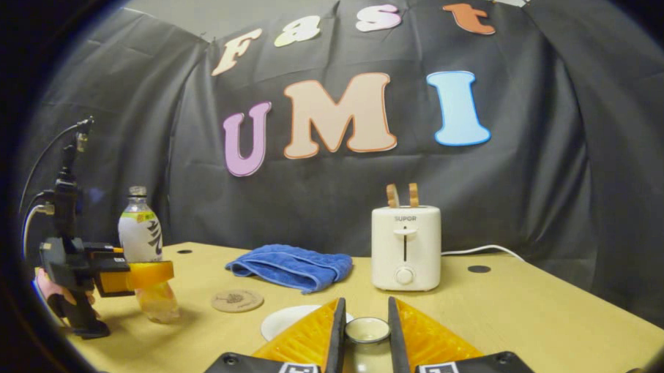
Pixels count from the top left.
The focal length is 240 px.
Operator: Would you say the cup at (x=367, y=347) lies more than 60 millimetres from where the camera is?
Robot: yes
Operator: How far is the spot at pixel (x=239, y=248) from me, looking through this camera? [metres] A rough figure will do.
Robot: 0.91 metres
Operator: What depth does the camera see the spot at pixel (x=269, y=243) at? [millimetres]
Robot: 865 millimetres
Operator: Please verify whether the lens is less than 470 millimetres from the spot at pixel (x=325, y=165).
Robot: no
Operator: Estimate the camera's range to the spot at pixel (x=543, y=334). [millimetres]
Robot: 141 millimetres
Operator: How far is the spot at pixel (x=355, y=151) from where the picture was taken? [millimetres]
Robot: 755 millimetres
